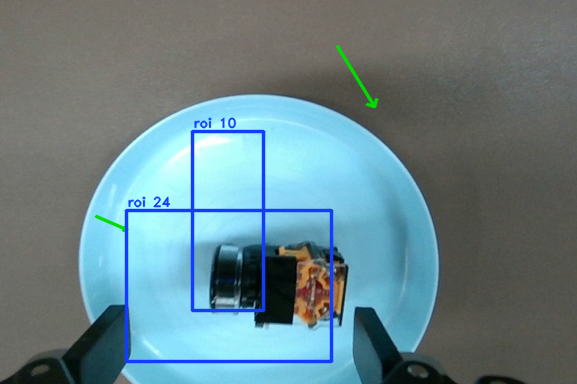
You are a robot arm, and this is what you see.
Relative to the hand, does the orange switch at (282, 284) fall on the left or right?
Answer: right
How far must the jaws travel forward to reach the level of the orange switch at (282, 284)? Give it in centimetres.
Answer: about 2.1 centimeters
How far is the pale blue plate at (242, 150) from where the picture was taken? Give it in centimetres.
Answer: about 19.4 centimeters
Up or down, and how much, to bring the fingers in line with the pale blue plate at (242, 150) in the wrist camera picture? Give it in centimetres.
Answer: 7.6 centimeters up
